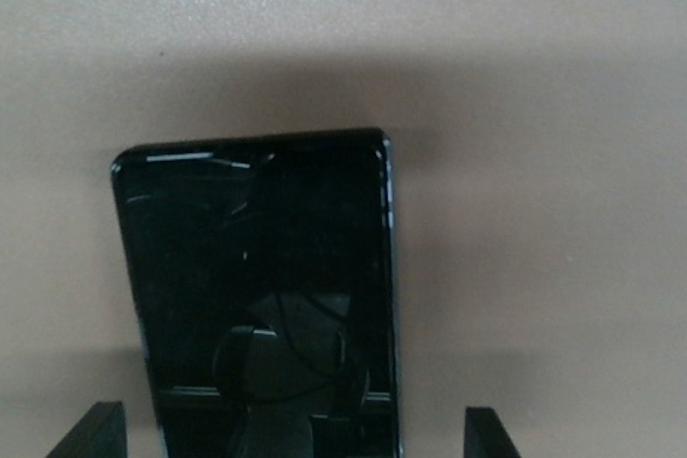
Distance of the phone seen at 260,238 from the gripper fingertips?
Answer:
My estimate: 55 mm.
